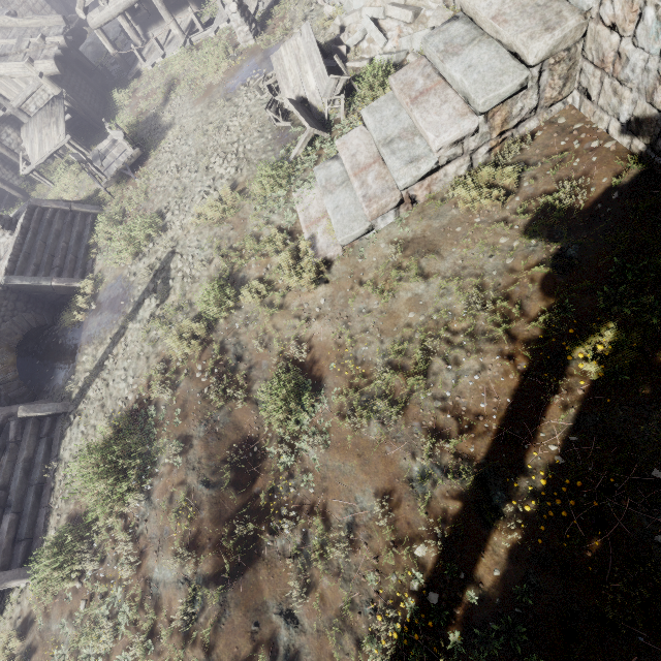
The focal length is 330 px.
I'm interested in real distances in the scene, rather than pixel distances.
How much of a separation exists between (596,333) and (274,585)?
19.5 feet

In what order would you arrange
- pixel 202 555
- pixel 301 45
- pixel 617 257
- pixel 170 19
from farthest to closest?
pixel 170 19
pixel 301 45
pixel 202 555
pixel 617 257

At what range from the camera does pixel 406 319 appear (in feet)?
19.1

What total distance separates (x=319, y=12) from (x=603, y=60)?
10797 millimetres

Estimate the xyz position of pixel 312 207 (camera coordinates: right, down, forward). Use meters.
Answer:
(-0.42, -2.88, 7.70)

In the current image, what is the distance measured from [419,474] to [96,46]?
108 feet

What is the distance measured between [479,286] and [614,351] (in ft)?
6.07

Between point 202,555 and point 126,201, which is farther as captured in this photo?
point 126,201

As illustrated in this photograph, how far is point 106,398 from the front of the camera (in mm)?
8312

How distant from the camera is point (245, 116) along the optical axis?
10.8 meters

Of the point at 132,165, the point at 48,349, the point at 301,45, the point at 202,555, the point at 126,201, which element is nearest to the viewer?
the point at 202,555

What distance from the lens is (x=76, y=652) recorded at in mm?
5918

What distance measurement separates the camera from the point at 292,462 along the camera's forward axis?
6137mm

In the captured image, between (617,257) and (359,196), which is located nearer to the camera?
(617,257)

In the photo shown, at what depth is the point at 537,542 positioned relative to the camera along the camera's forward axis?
12.9ft

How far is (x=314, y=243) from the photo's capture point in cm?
726

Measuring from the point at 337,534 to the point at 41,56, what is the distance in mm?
23107

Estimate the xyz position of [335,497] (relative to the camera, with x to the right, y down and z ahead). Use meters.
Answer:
(0.08, 2.76, 5.46)

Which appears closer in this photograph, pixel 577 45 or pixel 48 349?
pixel 577 45

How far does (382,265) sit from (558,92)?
3726 mm

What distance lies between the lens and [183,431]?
691 centimetres

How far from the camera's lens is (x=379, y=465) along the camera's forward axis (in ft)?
17.3

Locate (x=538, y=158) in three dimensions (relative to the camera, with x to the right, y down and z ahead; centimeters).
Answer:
(338, -279, 536)
